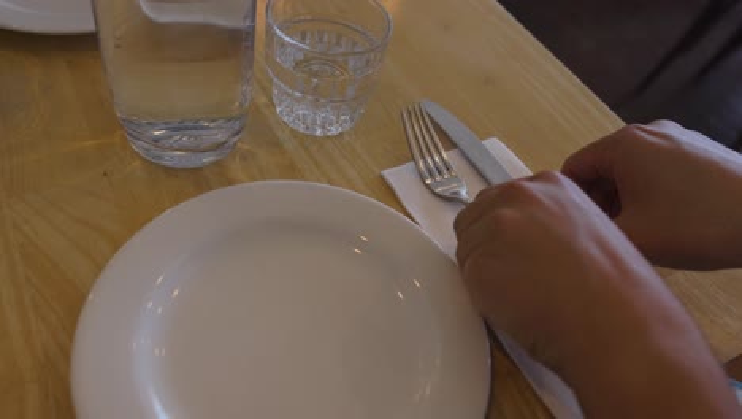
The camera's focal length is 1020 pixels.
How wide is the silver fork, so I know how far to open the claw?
2.1 centimeters
